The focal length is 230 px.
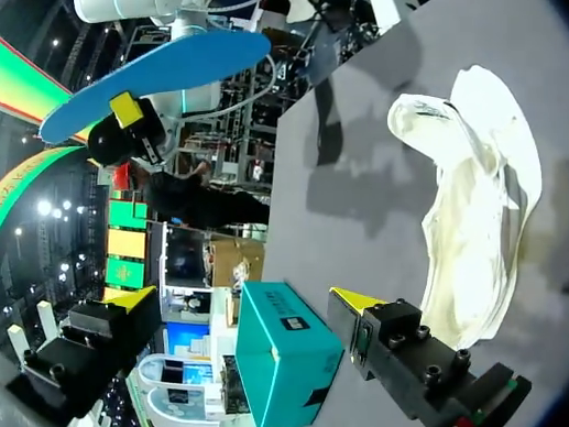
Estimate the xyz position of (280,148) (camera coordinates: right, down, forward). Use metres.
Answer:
(-0.015, -0.263, 0.915)

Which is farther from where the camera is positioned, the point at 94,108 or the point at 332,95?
the point at 332,95

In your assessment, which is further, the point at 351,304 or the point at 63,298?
the point at 63,298

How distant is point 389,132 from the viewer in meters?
0.35

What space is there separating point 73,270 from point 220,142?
18.181 ft

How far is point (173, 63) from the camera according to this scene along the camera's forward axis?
15.9 centimetres

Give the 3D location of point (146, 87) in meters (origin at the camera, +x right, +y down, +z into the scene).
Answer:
(-0.127, -0.121, 0.169)

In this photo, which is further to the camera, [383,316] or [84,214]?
[84,214]

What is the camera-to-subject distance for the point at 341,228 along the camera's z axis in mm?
482

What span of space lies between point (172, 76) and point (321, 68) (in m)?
2.44

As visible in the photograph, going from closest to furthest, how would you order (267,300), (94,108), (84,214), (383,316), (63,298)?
(383,316), (94,108), (267,300), (63,298), (84,214)

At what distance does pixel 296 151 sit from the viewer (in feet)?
2.44

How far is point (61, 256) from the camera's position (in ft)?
11.72

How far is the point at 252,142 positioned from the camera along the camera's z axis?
2.40m

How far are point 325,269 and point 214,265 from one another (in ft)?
9.16

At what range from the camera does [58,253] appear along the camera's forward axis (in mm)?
3485

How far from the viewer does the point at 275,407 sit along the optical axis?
36.4 centimetres

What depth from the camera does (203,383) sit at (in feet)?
14.98

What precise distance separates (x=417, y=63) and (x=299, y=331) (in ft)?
1.77

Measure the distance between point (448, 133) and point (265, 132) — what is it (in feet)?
8.08

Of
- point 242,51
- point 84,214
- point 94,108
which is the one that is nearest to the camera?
point 94,108

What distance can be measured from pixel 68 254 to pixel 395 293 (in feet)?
21.69

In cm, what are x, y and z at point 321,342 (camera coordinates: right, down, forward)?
(8.0, 25.2, 40.4)
